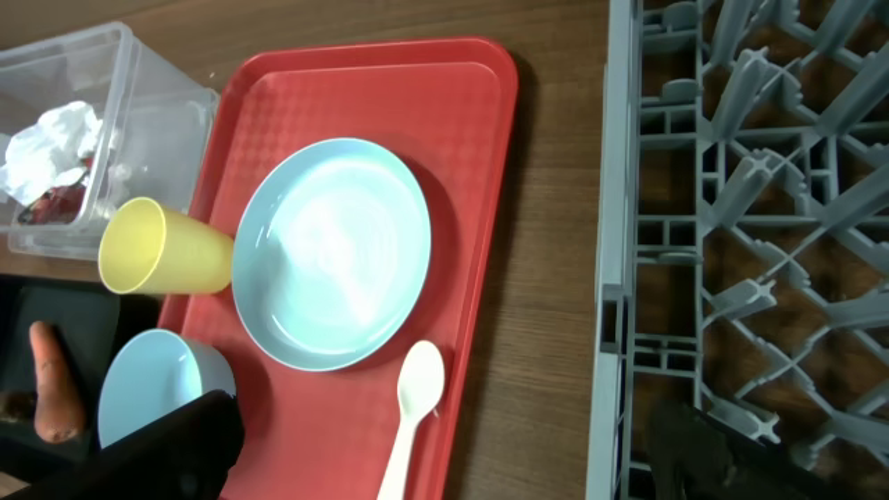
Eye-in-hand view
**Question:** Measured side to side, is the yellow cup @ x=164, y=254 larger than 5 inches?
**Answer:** no

